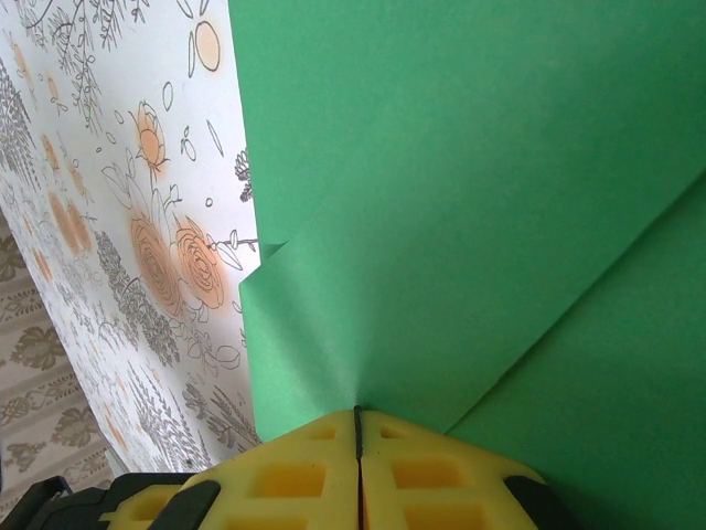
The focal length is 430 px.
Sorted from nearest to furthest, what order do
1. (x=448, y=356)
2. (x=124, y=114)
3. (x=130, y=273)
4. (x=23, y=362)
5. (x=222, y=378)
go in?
(x=448, y=356) < (x=124, y=114) < (x=222, y=378) < (x=130, y=273) < (x=23, y=362)

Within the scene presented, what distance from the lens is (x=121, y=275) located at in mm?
202

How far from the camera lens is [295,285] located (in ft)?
0.303

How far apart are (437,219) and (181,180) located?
0.082 metres

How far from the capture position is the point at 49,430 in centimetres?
63.7

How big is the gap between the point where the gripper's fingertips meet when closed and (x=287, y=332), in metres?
0.027

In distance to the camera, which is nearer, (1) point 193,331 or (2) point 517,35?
(2) point 517,35

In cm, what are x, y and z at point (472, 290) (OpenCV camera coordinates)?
(1.7, 0.4, 6.2)

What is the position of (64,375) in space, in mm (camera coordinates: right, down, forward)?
(-441, 168, 644)

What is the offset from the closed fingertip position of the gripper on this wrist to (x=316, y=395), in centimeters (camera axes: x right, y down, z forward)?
(-1.1, -0.5, 0.7)

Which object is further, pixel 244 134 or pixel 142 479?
pixel 142 479

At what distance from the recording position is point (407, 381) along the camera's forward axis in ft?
0.254

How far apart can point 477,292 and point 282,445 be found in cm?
4.2

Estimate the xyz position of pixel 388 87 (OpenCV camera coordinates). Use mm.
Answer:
(5, -25, 60)

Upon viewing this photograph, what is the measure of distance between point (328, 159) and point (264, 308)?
4.6 cm

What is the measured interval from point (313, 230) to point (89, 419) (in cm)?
76.4

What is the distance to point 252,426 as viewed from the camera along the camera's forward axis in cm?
14.7

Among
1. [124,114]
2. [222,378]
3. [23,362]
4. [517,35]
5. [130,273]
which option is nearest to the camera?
[517,35]

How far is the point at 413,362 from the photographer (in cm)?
7.5

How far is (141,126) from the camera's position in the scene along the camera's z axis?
0.123 metres

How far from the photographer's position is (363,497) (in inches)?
2.46

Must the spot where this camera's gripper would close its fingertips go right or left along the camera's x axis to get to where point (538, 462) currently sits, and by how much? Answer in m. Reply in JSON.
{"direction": "right", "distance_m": 0.027}

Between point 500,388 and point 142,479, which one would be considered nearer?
point 500,388

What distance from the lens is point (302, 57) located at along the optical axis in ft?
0.226

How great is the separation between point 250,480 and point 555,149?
0.060 metres

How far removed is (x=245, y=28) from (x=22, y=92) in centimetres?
21.0

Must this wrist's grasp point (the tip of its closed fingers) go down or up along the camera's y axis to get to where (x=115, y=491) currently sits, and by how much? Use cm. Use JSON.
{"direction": "down", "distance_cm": 4.4}
